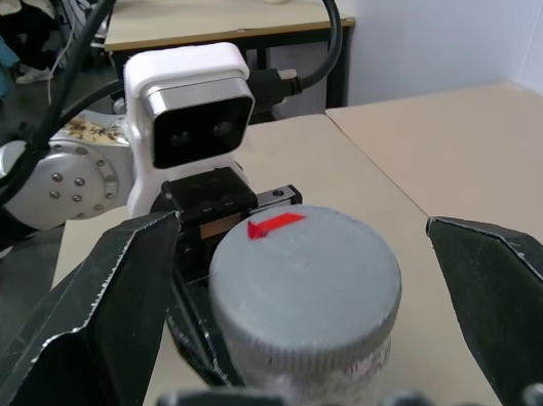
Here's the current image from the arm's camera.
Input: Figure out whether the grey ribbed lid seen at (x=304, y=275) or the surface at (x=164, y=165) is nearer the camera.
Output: the grey ribbed lid seen at (x=304, y=275)
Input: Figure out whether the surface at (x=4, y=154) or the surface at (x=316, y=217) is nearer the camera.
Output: the surface at (x=316, y=217)
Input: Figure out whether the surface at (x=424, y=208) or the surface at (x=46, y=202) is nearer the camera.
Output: the surface at (x=46, y=202)
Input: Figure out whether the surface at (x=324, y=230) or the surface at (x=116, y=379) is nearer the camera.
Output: the surface at (x=116, y=379)
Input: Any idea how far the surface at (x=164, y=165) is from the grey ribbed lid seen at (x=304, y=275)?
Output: 92 millimeters
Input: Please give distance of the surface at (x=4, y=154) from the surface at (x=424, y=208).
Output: 401 millimeters
